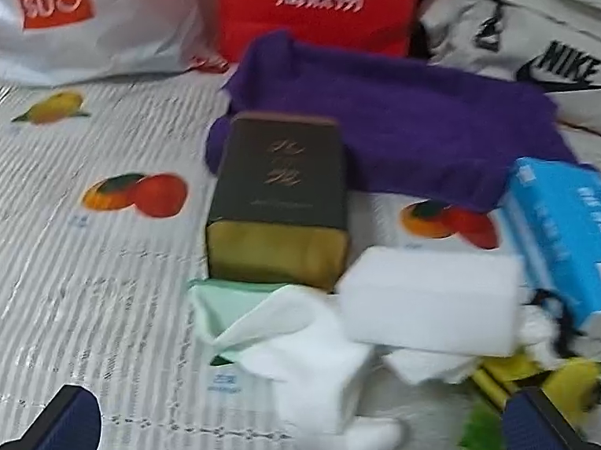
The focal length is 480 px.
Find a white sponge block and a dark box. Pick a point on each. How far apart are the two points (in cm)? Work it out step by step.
White sponge block: at (429, 305), depth ≈ 20.1 cm
Dark box: at (280, 203), depth ≈ 26.7 cm
Offset in the image plane ≈ 8.3 cm
Depth offset = 26.7 - 20.1 = 6.6 cm
Distance = sqrt(offset in the image plane^2 + depth offset^2) = sqrt(8.3^2 + 6.6^2) = 10.6 cm
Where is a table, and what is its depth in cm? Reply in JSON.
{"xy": [75, 257], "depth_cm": 30.4}
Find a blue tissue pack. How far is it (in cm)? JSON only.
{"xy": [587, 242], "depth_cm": 28.3}
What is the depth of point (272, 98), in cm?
47.5
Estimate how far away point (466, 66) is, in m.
0.524
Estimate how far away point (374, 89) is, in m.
0.510
